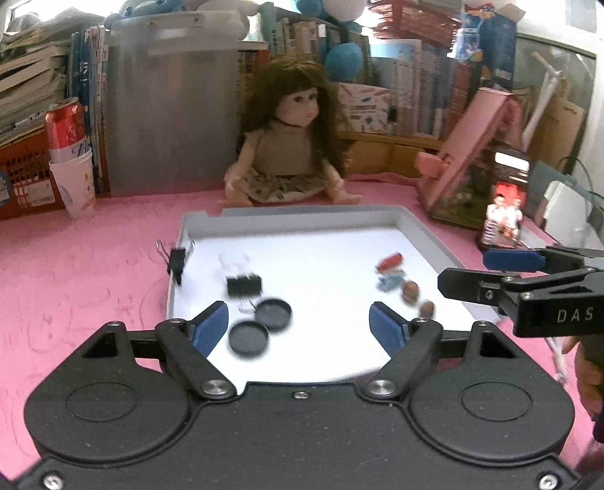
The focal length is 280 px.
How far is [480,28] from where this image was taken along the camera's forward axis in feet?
1.527

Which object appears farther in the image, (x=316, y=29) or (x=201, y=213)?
(x=316, y=29)

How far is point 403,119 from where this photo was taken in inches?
21.50

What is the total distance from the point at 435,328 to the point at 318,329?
0.166 metres

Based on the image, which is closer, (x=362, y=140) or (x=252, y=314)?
(x=252, y=314)

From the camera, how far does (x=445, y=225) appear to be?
1.449ft

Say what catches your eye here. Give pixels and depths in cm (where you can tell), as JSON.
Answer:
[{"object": "doll", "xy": [291, 147], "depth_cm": 41.4}, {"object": "red can", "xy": [65, 128]}, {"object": "black binder clip", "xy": [244, 285], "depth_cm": 25.9}, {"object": "clear small cup", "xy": [234, 259]}, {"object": "white shallow tray", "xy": [294, 218], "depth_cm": 36.1}]

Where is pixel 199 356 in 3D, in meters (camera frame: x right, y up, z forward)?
(-0.029, -0.034, 0.072)

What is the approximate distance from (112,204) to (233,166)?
0.214m

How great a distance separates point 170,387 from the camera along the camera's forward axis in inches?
2.17

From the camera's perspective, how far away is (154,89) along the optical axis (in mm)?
370

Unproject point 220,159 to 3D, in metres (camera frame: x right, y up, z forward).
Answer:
(-0.137, 0.132, 0.454)

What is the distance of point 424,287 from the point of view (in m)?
0.305

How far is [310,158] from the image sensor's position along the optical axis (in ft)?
1.409

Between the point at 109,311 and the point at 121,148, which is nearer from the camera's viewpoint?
the point at 109,311

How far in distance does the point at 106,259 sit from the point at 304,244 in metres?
0.248

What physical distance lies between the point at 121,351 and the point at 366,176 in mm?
546

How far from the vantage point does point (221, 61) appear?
387 millimetres
